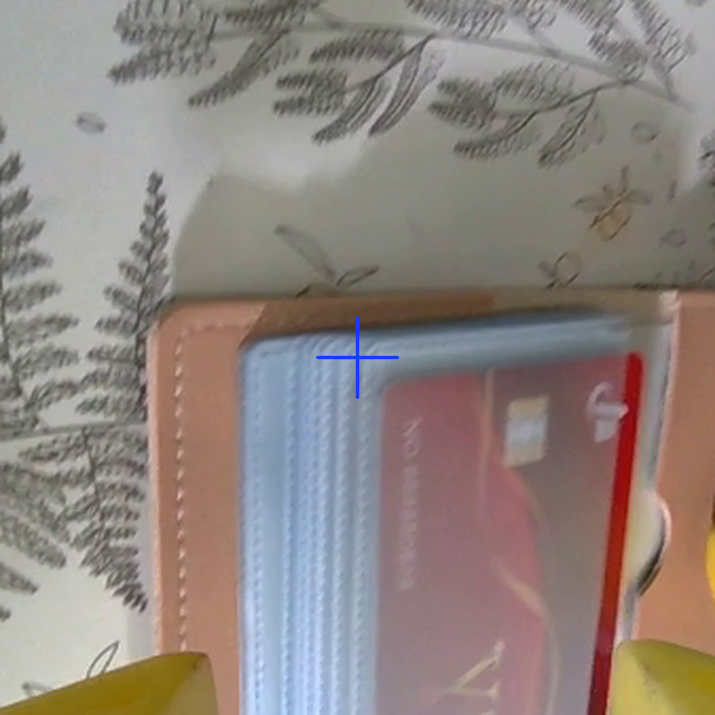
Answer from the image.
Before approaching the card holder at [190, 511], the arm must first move 0.031 m to the left and 0.005 m up.
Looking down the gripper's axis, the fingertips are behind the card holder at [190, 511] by 0.027 m.
